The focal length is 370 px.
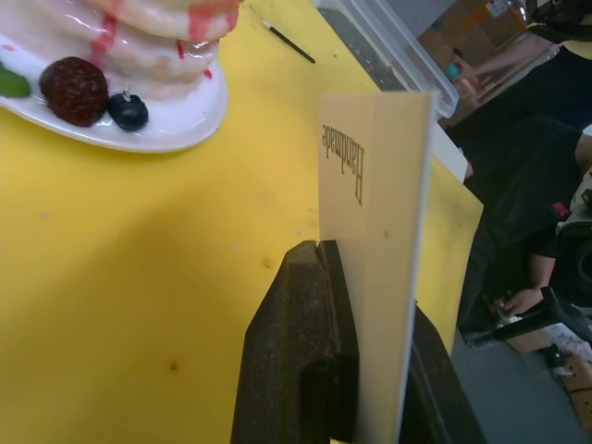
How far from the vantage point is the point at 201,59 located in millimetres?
144

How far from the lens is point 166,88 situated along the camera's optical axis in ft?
0.466

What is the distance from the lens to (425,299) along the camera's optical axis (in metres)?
0.236

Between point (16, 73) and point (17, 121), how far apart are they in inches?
0.62

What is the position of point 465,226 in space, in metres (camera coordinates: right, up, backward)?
(0.164, -0.005, -0.355)

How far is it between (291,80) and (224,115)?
11.1cm

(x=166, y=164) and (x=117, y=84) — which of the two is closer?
(x=117, y=84)

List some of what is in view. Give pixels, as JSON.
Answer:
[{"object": "seated person", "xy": [527, 158]}]

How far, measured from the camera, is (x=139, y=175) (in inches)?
5.39

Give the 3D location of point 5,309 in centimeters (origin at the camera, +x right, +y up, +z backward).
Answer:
(-7.2, -2.2, -8.8)

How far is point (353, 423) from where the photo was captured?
2.43 inches

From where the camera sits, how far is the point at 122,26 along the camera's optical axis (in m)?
0.113

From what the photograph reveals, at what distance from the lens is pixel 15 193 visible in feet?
0.342

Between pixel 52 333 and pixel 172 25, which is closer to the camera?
pixel 52 333

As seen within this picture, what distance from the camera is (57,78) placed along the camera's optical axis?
0.108 meters

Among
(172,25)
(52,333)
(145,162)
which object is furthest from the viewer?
(145,162)

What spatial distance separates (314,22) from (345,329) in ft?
1.303

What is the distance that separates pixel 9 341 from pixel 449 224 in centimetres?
31.9
